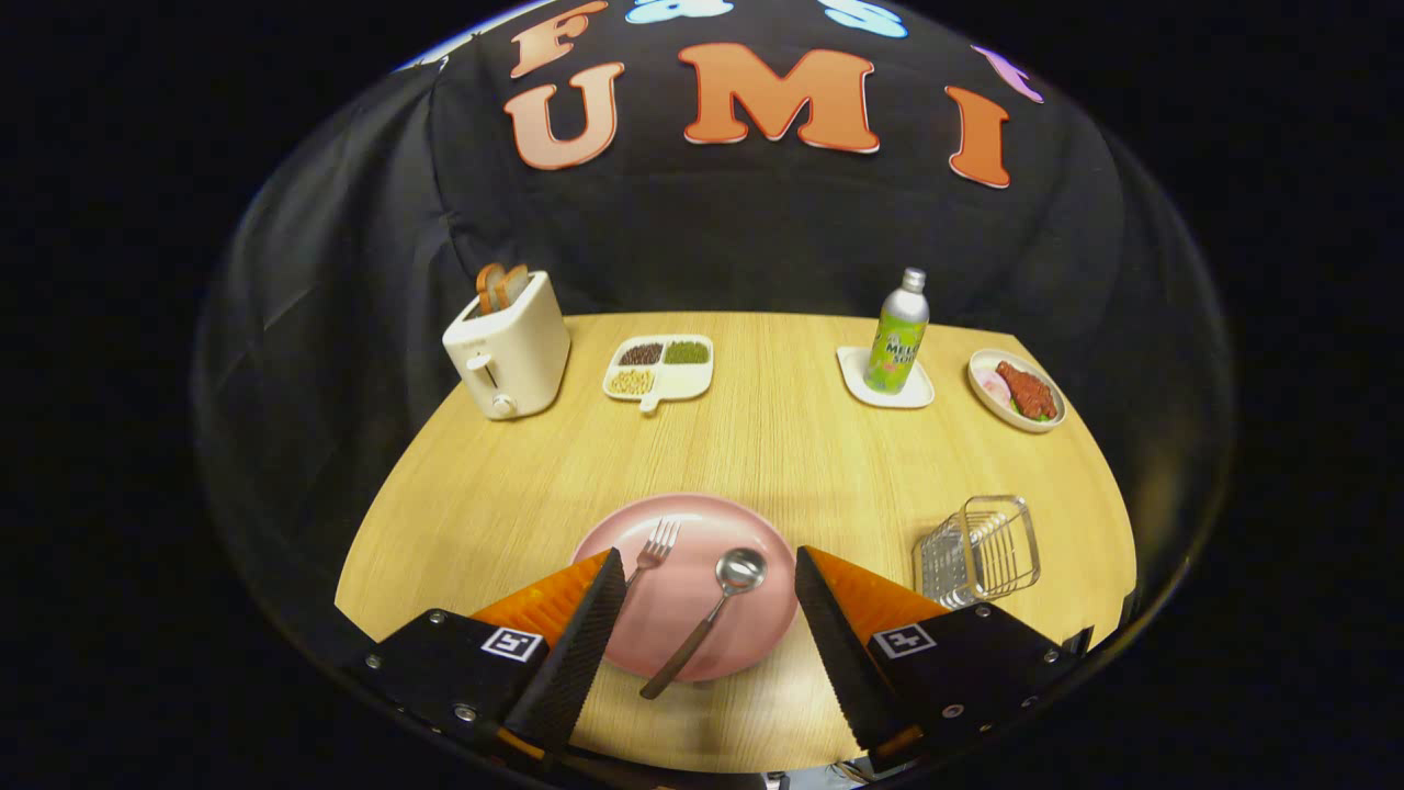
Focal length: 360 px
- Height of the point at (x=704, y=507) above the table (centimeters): 2.0
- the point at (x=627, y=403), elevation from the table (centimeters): 0.0
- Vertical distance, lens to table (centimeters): 34.2
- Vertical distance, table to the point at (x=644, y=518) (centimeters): 1.6
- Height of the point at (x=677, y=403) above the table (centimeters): 0.0
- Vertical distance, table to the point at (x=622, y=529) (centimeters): 1.6
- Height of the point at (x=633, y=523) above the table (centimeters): 1.6
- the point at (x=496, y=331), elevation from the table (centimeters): 17.1
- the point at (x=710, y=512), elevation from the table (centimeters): 1.6
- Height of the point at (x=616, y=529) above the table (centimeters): 1.8
